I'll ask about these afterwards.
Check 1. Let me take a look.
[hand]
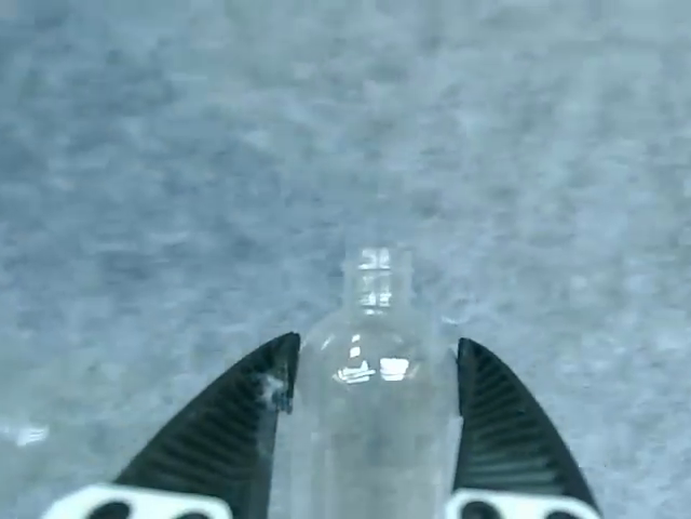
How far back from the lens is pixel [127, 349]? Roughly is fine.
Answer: 5 inches or so.
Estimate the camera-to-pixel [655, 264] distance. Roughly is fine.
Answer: The camera is 5 inches from pixel [655, 264].
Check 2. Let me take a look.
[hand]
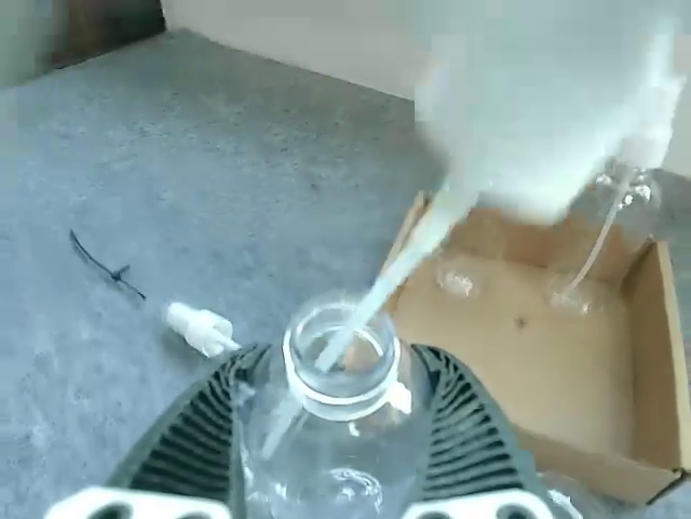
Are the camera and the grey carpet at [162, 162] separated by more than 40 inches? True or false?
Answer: False
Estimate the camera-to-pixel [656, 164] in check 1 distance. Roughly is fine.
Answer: Estimated at 5 inches.
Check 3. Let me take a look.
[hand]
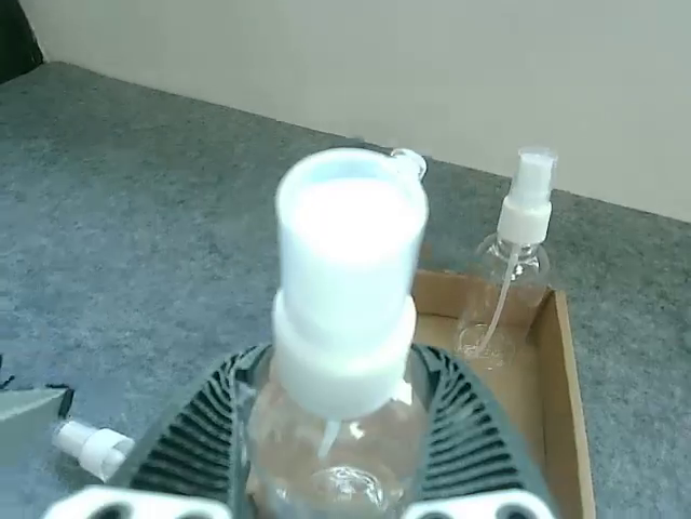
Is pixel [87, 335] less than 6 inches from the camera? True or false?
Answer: False
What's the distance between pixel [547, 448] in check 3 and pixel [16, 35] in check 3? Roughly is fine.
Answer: It comes to 29 inches.
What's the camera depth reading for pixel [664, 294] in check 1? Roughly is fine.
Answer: Maybe 5 inches.
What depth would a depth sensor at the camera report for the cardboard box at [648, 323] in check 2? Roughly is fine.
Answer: The cardboard box at [648, 323] in check 2 sits about 11 inches away.
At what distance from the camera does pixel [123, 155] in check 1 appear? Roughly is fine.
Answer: About 5 inches.
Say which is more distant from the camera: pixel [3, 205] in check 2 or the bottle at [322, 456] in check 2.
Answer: Pixel [3, 205] in check 2, it's more distant.
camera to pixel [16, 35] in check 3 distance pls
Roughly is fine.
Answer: I'd say 23 inches.
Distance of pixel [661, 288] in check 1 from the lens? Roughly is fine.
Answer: It's roughly 5 inches from the lens.
